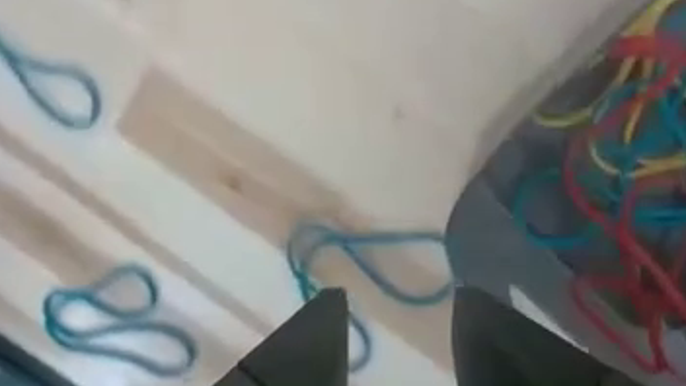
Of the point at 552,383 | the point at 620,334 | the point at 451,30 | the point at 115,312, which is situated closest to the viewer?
the point at 552,383

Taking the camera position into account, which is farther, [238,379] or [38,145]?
[38,145]

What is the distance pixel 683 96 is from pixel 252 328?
0.215 meters

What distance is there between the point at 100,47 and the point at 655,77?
230 mm

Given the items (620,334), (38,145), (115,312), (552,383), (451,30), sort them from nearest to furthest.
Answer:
1. (552,383)
2. (451,30)
3. (620,334)
4. (38,145)
5. (115,312)

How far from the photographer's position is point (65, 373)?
13.48 inches

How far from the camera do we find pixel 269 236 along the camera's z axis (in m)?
0.294

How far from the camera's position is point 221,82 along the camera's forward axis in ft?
0.897

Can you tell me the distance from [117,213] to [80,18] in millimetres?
91

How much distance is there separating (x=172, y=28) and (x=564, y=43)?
160 mm

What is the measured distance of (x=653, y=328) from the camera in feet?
0.896

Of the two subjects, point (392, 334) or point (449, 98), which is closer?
point (449, 98)

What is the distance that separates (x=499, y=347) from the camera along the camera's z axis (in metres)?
0.081

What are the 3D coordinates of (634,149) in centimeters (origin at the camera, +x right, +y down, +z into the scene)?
(11.5, -1.7, 25.0)

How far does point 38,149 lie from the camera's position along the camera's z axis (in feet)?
0.983

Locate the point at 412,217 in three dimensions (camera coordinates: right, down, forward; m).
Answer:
(0.030, 0.011, 0.278)

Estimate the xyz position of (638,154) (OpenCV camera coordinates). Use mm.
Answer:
(117, -15, 251)

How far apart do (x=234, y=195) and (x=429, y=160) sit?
3.54 inches

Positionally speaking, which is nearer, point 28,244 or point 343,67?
point 343,67

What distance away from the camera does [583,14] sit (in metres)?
0.240

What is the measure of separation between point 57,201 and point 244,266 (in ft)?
0.321

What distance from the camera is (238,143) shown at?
0.281 m

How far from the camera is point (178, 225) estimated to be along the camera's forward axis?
0.300 metres
